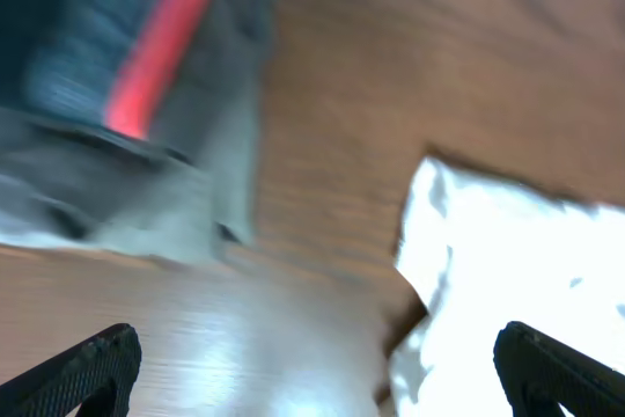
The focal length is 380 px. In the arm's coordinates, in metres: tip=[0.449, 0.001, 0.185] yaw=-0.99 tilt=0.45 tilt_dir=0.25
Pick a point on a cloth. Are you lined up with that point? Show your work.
Cloth: pixel (564, 266)
Where the gripper would land: (277, 244)
Offset right in the picture: about 0.247 m
Offset up in the picture: about -0.022 m
Picture right, in the arm's axes = (cos(yaw), sin(yaw)) = (cos(-0.99), sin(-0.99)) = (0.549, -0.836)
Picture up, in the arm's axes = (-sin(yaw), cos(yaw)) = (0.836, 0.549)
Move = offset right * picture right + offset up * picture up = 0.247 * (0.549, -0.836) + (-0.022) * (0.836, 0.549) = (0.117, -0.219) m
New position = tip + move = (0.449, 0.001) + (0.117, -0.219) = (0.566, -0.218) m
Distance to move = sqrt(0.117^2 + (-0.219)^2) = 0.248 m
Lined up (within 0.02 m)? 0.248 >= 0.02, so no
